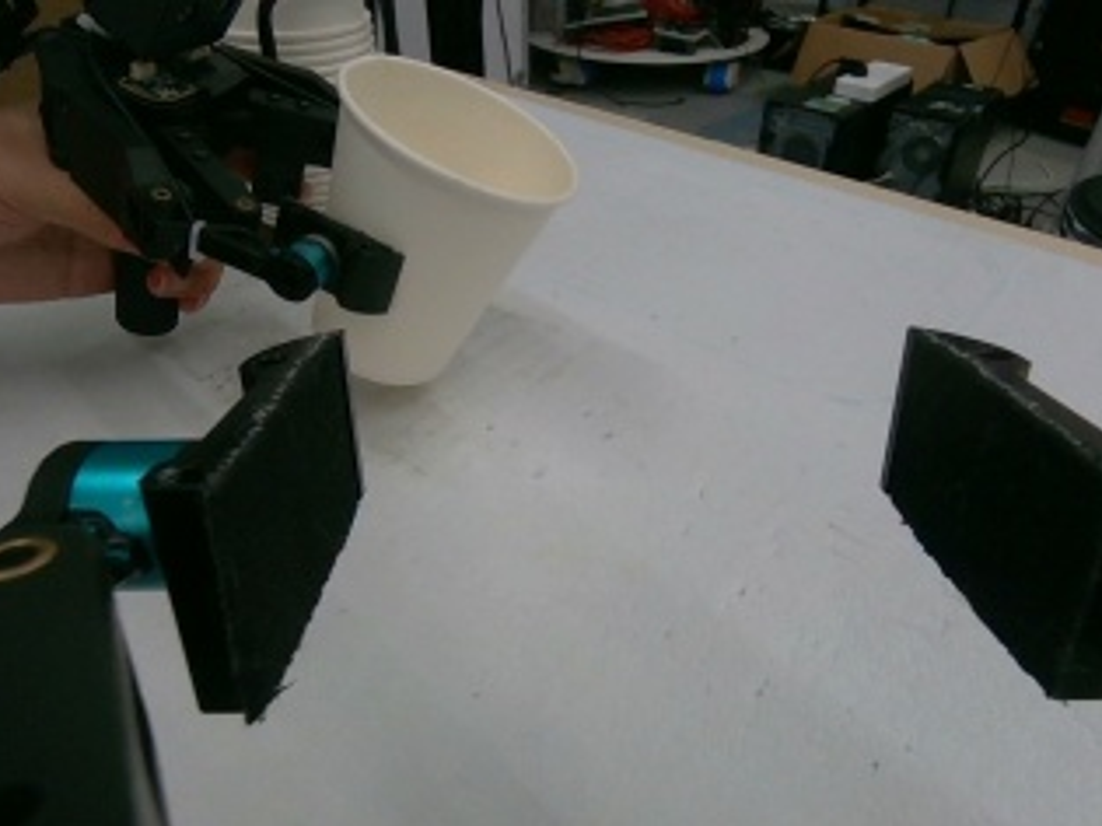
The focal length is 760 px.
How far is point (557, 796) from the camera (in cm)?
17.9
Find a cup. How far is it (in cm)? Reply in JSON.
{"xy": [435, 211], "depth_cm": 23.0}
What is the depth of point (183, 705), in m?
0.197
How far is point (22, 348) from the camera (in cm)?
32.7
